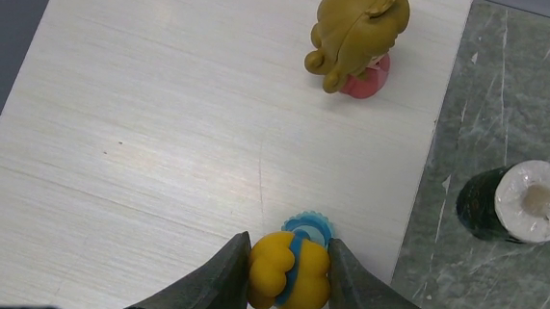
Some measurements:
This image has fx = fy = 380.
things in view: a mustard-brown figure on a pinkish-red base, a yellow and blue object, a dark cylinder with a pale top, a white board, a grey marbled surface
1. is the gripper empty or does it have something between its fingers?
something between its fingers
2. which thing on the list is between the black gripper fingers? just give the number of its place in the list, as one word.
two
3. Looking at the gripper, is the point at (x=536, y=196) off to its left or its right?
right
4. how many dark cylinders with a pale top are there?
there's one dark cylinder with a pale top.
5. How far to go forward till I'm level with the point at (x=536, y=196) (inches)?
about 8.0 inches
